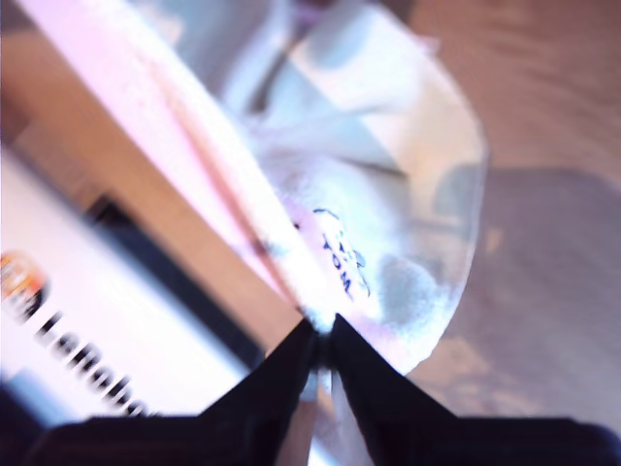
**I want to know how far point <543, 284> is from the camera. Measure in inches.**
12.2 in

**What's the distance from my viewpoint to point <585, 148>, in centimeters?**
30.2 cm

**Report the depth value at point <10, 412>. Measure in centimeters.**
32.3 cm

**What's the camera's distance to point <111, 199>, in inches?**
12.5 in

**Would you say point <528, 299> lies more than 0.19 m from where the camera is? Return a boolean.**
True

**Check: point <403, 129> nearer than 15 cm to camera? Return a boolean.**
False

